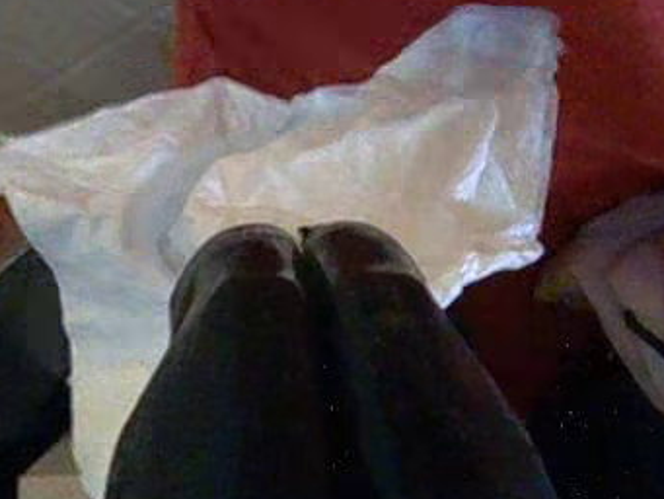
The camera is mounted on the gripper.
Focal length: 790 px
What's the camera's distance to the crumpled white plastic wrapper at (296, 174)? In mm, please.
126
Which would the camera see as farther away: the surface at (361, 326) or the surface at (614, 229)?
surface at (614, 229)
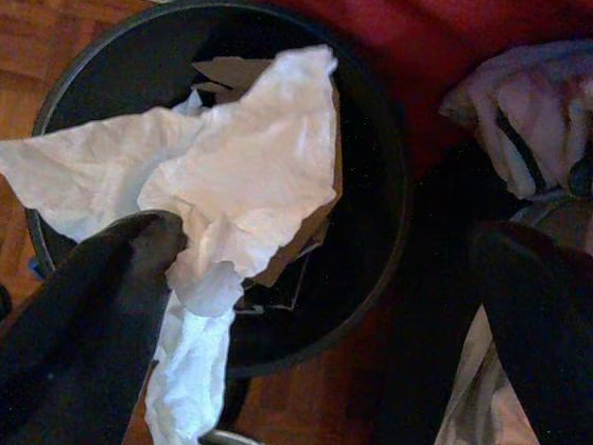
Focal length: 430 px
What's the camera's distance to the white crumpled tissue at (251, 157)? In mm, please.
108
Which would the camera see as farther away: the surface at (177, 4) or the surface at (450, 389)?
surface at (450, 389)
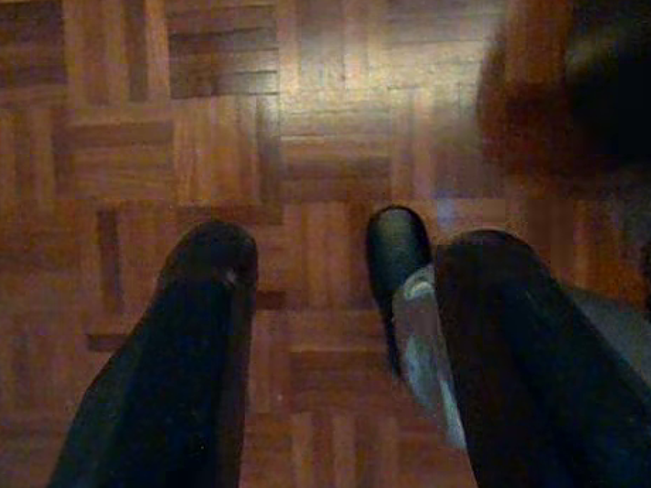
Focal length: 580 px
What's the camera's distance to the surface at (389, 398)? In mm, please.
686
